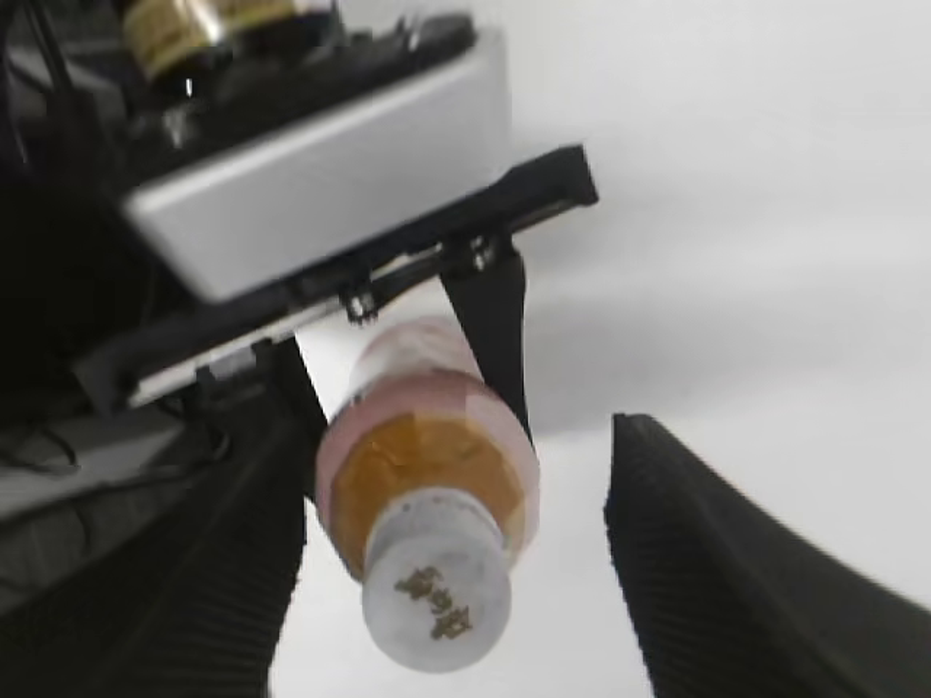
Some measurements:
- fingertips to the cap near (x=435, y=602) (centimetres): 3.5
